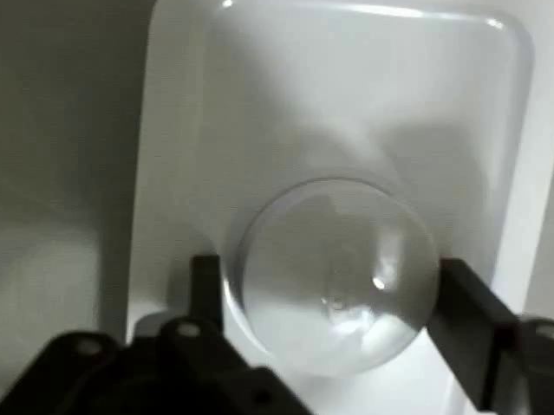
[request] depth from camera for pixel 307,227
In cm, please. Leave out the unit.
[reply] 16.0
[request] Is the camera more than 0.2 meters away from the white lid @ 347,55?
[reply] no
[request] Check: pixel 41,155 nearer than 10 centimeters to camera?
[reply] no
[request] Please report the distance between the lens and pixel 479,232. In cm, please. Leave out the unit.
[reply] 17.6
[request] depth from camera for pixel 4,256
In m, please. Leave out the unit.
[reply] 0.190
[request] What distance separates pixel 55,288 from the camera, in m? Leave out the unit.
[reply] 0.195
